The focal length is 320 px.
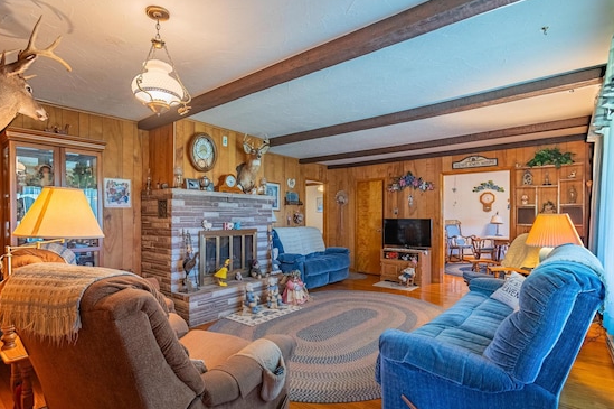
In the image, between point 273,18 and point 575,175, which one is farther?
point 575,175

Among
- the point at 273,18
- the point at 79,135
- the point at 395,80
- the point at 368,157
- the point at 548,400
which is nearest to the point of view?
the point at 548,400

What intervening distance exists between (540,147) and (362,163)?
3.11 m

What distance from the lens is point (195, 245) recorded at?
13.0 feet

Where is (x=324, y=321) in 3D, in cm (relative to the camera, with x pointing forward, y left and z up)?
(375, -20, -139)

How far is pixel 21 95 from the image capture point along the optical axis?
2045 millimetres

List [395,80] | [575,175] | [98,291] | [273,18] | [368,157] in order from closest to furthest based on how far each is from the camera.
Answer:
[98,291] → [273,18] → [395,80] → [575,175] → [368,157]

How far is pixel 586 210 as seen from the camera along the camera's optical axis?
5.03 m

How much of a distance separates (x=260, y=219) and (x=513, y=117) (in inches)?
145

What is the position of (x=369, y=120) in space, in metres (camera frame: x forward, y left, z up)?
(4.22, -0.80, 1.08)

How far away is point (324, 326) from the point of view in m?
3.56

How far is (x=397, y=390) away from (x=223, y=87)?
2798mm

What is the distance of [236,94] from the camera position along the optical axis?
296 cm

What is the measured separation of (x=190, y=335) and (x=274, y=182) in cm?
434

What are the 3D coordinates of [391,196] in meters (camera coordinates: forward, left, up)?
(6.83, -1.78, 0.15)

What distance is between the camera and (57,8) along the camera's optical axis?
188cm

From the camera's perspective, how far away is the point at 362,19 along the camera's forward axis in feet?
6.78

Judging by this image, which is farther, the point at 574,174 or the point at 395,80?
the point at 574,174

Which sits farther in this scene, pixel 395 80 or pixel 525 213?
pixel 525 213

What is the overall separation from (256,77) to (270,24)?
704mm

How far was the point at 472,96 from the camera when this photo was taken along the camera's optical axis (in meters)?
3.49

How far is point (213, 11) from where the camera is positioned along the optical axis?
196 cm

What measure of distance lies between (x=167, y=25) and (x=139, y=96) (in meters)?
0.50
